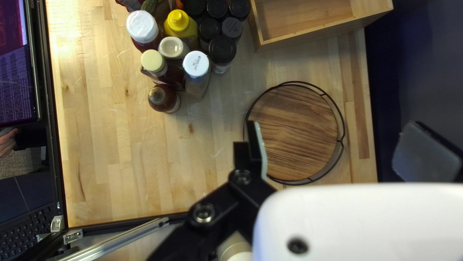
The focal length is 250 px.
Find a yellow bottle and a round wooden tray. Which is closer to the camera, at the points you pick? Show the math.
Yellow bottle: at (180, 25), depth ≈ 47.6 cm
Round wooden tray: at (293, 114), depth ≈ 60.8 cm
Compare the depths: 47.6 < 60.8
Closer to the camera: yellow bottle
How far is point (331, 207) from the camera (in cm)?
7.3
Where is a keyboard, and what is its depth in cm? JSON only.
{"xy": [20, 231], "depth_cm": 75.2}
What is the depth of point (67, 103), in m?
0.591
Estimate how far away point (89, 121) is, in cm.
59.5
